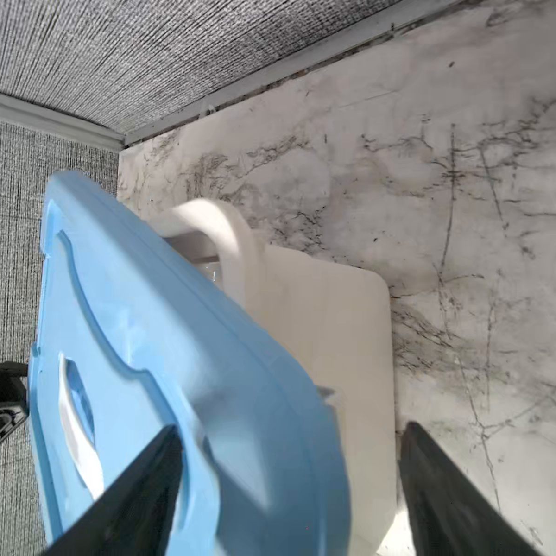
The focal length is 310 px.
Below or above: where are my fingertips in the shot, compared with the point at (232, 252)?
below
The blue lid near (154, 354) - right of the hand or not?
nope
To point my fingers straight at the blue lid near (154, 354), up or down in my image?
up
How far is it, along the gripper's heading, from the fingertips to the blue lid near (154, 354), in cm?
2.3
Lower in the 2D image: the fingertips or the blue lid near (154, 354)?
the fingertips
